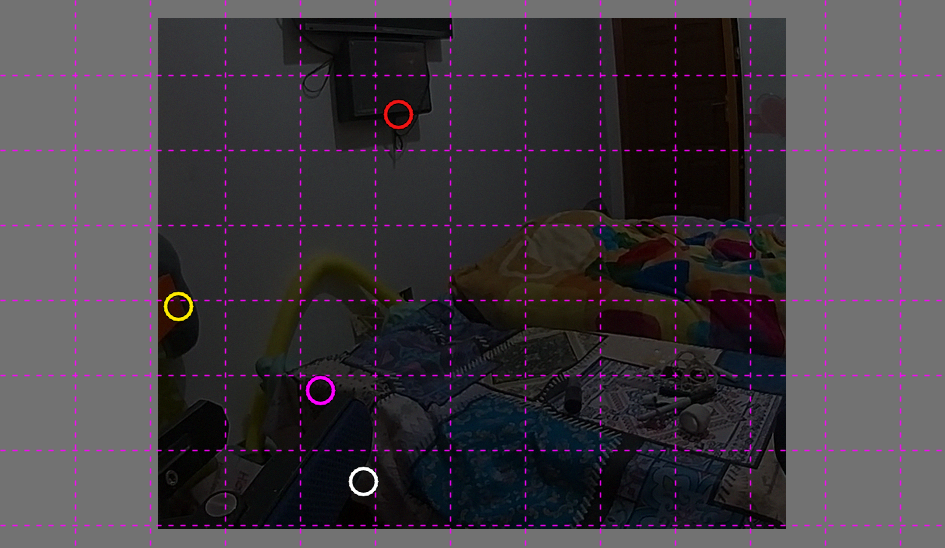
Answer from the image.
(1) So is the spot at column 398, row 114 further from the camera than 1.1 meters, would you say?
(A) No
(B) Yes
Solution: B
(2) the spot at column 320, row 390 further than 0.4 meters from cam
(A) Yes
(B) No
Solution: A
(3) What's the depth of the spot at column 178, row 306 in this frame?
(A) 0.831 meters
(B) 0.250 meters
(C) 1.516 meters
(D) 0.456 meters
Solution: A
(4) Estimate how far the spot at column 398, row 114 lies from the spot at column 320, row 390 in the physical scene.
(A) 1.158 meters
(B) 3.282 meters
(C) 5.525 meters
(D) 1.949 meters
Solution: A
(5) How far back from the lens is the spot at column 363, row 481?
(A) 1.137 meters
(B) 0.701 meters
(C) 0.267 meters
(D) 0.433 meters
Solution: B
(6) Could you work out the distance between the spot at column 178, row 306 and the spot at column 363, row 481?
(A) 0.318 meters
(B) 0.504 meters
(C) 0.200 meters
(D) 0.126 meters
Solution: B
